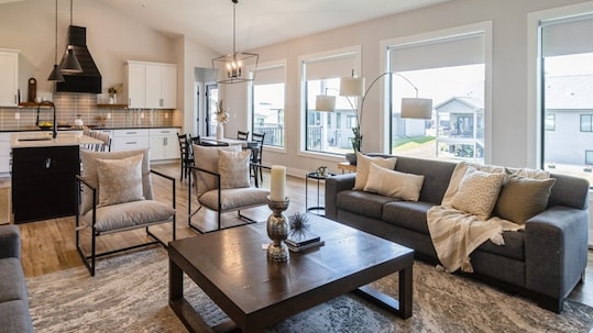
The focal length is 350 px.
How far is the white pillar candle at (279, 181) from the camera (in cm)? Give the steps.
Edges: (278, 165), (278, 201)
Actual span ≈ 21.4 cm
Span in the image = 201 − 165 = 36 px
Depth = focal length × actual span / span in the image = 350 × 21.4 / 36 = 208.1 cm
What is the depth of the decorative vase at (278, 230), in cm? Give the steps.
Edges: (277, 200), (277, 262)
Actual span ≈ 37.5 cm
Span in the image = 262 − 200 = 62 px
Depth = focal length × actual span / span in the image = 350 × 37.5 / 62 = 211.7 cm
